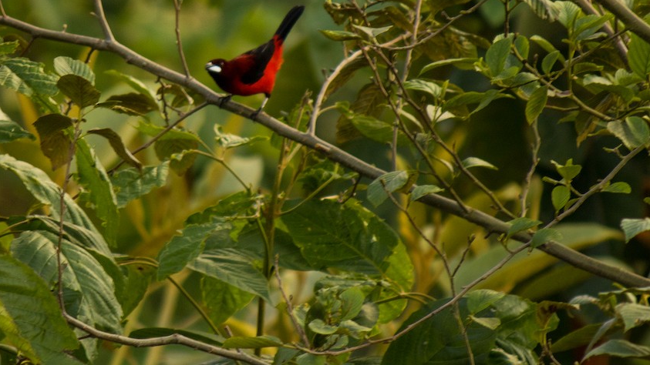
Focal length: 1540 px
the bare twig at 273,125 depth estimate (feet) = 6.8
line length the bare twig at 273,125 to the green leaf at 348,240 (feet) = 0.7
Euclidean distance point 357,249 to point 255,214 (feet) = 0.5
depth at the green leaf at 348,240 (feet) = 7.1
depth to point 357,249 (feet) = 7.1
